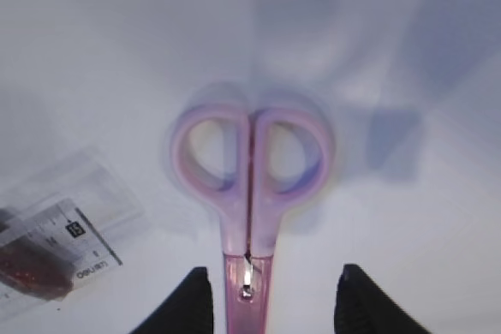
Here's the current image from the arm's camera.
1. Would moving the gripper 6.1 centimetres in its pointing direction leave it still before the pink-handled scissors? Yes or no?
No.
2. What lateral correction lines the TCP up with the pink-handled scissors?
0.7 centimetres to the left.
